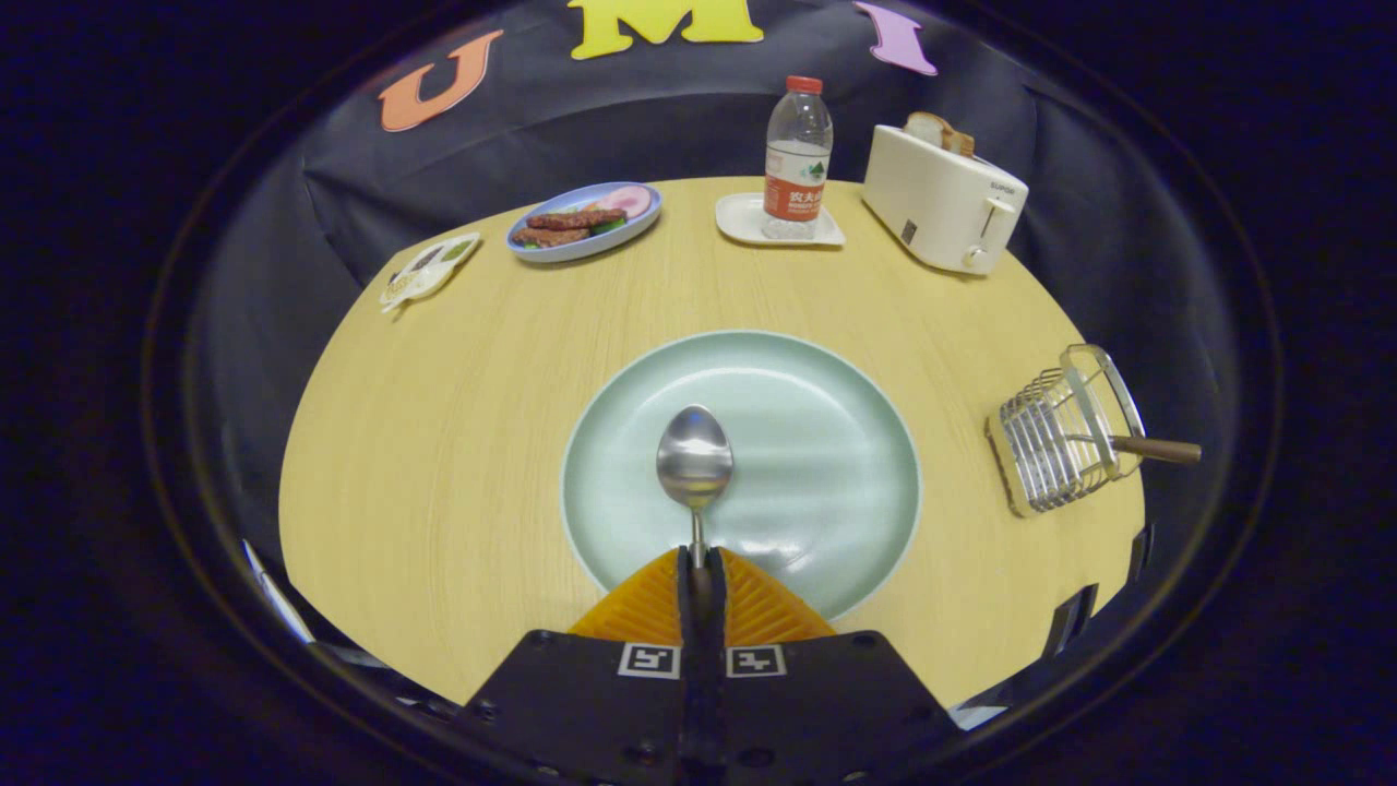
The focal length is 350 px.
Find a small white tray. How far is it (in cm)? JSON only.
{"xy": [739, 209], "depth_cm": 39.0}
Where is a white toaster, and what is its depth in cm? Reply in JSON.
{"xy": [943, 198], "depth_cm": 22.9}
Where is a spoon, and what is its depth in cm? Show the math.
Position in the image: (695, 451)
Endpoints: (671, 497), (732, 473)
Size in the image = √((732 − 671)² + (497 − 473)²) = 66 px
True size ≈ 3.5 cm
Depth = focal length × true size ÷ size in the image = 350 × 3.5 ÷ 66 = 18.6 cm
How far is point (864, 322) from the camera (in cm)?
28.0
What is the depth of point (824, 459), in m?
0.206
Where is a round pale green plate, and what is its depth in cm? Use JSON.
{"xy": [816, 509], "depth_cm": 18.8}
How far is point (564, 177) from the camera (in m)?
0.496
